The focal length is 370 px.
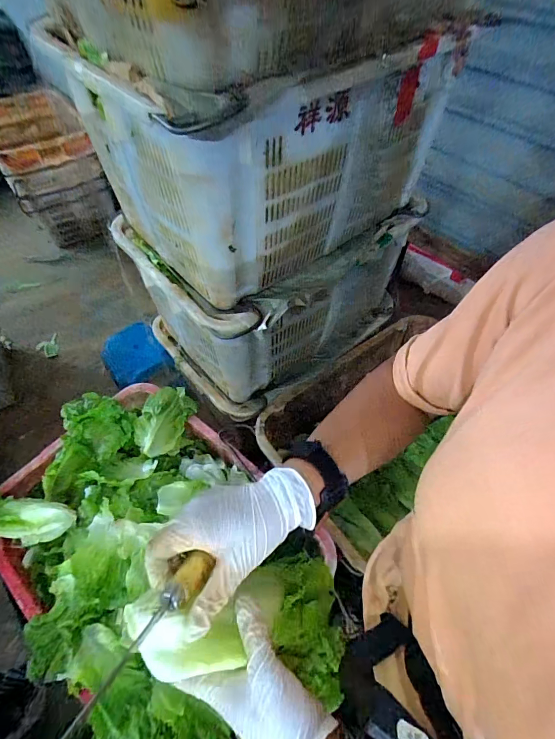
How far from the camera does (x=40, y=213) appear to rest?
6.149 ft

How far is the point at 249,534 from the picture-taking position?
11.51 inches

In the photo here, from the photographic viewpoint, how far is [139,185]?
1.934 feet

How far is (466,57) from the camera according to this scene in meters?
0.633

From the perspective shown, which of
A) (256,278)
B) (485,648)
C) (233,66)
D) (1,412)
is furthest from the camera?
(1,412)

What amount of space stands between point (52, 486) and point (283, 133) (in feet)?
2.729

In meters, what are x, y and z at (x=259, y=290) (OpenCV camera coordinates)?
(-0.035, -0.155, 0.718)

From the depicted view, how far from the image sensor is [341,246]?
2.748 feet

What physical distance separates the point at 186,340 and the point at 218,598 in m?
0.690

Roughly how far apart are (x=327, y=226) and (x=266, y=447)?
528mm

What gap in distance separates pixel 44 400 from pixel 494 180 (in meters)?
1.700

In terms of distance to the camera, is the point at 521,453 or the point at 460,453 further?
the point at 460,453

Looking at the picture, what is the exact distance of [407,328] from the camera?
1112 mm

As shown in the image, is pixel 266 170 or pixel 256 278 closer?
pixel 266 170

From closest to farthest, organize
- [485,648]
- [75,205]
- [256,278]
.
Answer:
[485,648], [256,278], [75,205]

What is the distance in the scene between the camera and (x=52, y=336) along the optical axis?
5.473 ft

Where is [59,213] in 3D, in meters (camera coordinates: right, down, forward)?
(-1.117, -0.801, 1.870)

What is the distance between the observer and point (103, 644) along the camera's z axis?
2.038ft

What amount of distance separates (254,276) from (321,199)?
0.177m

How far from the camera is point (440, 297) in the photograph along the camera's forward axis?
1887 millimetres

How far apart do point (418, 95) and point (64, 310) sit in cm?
173.0

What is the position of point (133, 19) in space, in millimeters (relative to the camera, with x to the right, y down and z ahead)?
(-148, -360, 376)
